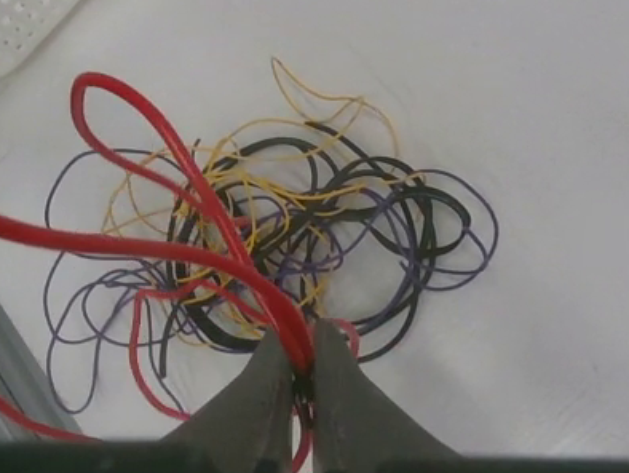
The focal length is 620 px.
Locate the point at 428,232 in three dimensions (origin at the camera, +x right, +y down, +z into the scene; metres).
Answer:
(0.058, -0.002, 0.319)

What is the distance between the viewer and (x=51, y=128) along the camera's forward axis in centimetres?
40.6

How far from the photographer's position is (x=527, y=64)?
334 mm

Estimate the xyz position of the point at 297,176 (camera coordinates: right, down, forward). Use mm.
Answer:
(-9, -33, 350)

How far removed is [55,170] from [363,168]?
200 mm

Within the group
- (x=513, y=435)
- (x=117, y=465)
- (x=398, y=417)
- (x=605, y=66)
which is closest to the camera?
(x=117, y=465)

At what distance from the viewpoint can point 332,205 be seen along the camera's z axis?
333 millimetres

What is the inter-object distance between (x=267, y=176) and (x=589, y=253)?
0.17m

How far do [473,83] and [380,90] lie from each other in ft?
0.16

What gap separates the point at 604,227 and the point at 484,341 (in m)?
0.08

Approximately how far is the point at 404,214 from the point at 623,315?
115mm

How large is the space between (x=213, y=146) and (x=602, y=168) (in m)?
0.21

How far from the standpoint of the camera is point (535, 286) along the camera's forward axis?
0.30 m

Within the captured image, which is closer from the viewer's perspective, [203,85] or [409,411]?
[409,411]

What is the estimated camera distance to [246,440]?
8.1 cm

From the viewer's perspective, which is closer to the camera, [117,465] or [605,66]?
[117,465]

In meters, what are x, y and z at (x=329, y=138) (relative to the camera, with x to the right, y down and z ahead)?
(0.008, -0.054, 0.352)

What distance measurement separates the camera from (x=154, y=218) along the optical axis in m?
0.37

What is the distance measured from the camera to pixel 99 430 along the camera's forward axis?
340 mm

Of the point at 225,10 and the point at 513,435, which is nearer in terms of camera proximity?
the point at 513,435

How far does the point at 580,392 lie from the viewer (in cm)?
28.4

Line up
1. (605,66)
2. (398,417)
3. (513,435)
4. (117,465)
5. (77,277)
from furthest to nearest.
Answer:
(77,277), (605,66), (513,435), (398,417), (117,465)

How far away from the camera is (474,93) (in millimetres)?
337
